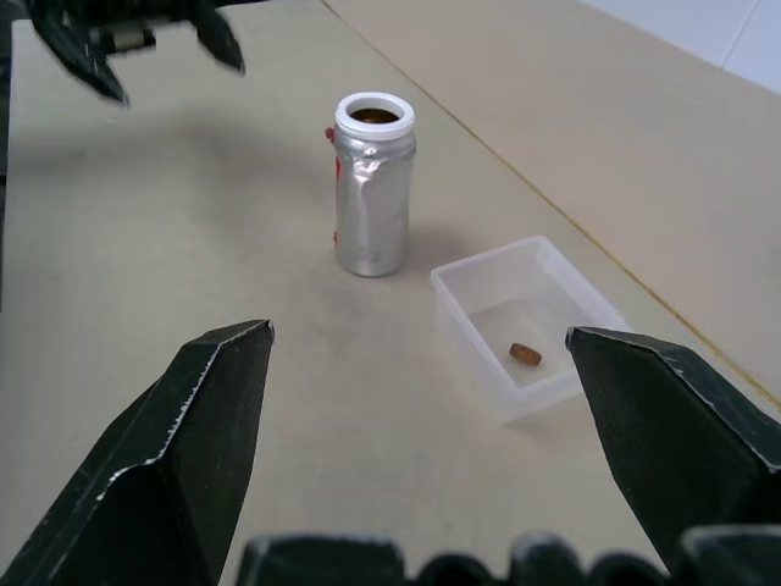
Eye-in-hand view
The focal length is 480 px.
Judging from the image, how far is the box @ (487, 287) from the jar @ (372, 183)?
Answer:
About 9.3 cm.
